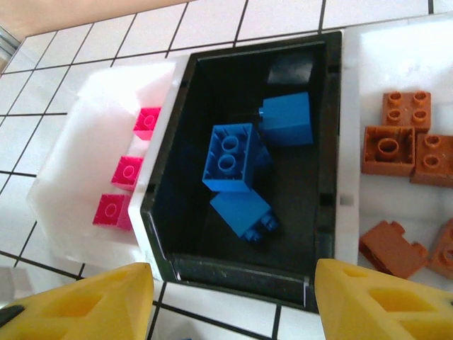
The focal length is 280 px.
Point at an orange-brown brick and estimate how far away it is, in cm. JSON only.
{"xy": [434, 148], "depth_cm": 18.7}
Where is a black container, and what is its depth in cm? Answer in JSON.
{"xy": [227, 83], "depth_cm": 24.3}
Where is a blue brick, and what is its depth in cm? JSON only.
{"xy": [285, 125], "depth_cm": 22.5}
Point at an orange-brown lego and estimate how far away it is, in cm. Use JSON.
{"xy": [384, 247], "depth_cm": 16.6}
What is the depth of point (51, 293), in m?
0.07
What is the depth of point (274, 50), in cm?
20.4
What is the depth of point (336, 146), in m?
0.16
